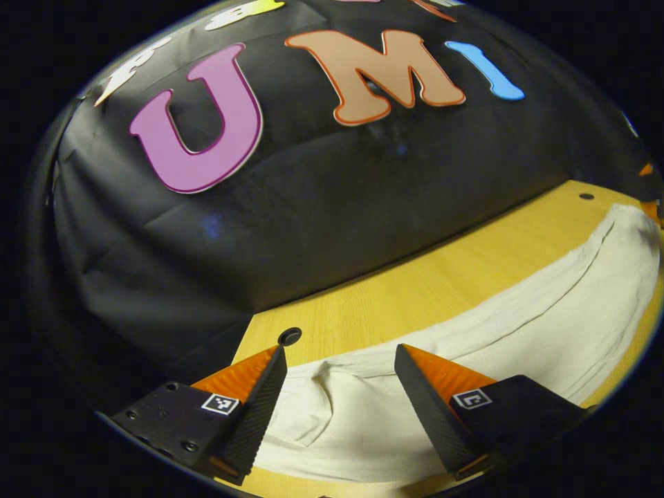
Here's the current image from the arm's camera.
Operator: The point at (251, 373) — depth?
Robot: About 9.7cm
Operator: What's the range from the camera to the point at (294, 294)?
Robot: About 49.0cm
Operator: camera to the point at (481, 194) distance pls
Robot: About 42.2cm
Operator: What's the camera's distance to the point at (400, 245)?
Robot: About 45.9cm
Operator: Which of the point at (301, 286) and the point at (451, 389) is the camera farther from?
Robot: The point at (301, 286)
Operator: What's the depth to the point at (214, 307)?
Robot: About 47.6cm
